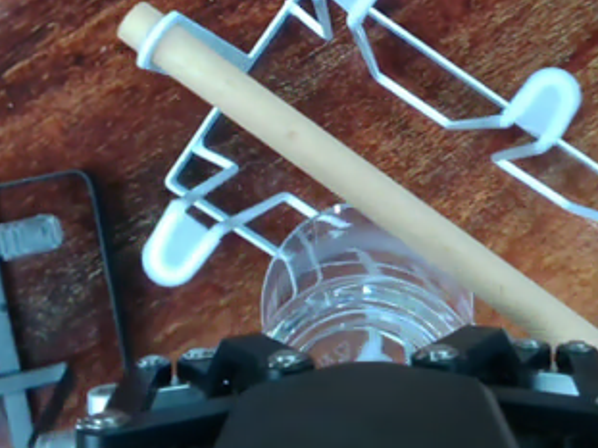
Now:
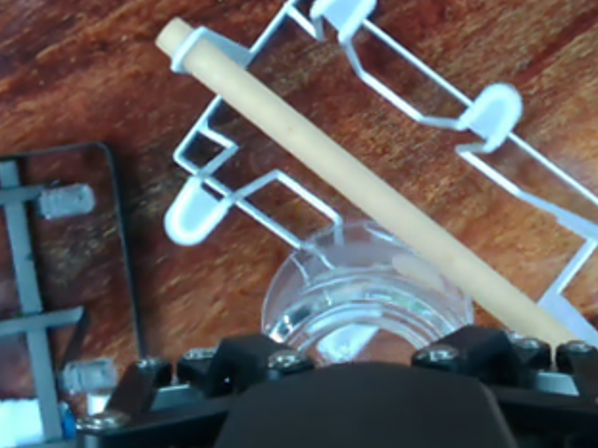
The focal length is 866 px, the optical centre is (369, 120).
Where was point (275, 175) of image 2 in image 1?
[283, 198]
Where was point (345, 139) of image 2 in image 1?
[363, 152]
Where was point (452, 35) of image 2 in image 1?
[481, 28]
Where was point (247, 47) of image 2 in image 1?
[244, 50]
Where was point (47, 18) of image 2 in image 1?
[13, 30]
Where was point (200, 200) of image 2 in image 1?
[188, 227]
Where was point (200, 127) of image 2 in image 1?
[195, 147]
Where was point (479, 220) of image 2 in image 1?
[523, 239]
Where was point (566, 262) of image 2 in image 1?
out of view
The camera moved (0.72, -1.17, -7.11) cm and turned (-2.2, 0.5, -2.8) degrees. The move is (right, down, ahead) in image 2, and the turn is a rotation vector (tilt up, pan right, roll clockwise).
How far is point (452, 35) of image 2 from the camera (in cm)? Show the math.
Same point in image 1: (481, 28)
Lens distortion: small
Without the rotation = (481, 28) rotated by (2.2, -0.5, 2.8) degrees = (479, 0)
Shift in y = 0 - 35 = -35 px
Pixels from centre = 0 - 120 = -120 px
Depth = (focal length · move down - pixels from centre · move ahead) / shift = (866 · (-1.17) - (-120) · (-7.11)) / (-35) = (-1013.22 - 853.2) / (-35) = -1866.42 / (-35) = 53.3 cm
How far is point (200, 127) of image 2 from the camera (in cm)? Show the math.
Same point in image 1: (195, 147)
Lens distortion: small
Without the rotation = (195, 147) rotated by (2.2, -0.5, 2.8) degrees = (187, 105)
Shift in y = 105 - 127 = -22 px
Pixels from centre = 105 - 120 = -15 px
Depth = (focal length · move down - pixels from centre · move ahead) / shift = (866 · (-1.17) - (-15) · (-7.11)) / (-22) = (-1013.22 - 106.65) / (-22) = -1119.87 / (-22) = 50.9 cm
